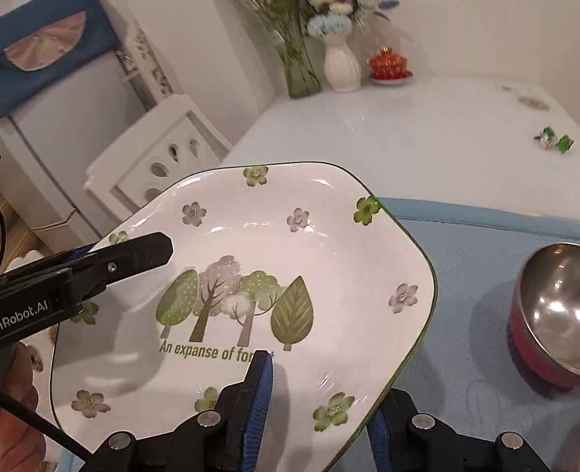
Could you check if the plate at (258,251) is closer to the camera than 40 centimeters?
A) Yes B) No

A) Yes

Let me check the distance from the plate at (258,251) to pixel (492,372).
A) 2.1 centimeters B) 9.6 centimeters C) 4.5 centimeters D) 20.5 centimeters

D) 20.5 centimeters

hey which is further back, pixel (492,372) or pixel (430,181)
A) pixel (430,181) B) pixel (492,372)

A) pixel (430,181)

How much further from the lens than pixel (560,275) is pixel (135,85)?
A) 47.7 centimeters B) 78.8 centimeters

B) 78.8 centimeters

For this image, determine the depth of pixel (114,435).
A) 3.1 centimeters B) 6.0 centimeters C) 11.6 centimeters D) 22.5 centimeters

B) 6.0 centimeters

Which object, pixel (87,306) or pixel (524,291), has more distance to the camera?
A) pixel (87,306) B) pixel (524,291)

B) pixel (524,291)

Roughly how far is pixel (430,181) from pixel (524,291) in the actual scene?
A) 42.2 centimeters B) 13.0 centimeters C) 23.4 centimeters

C) 23.4 centimeters

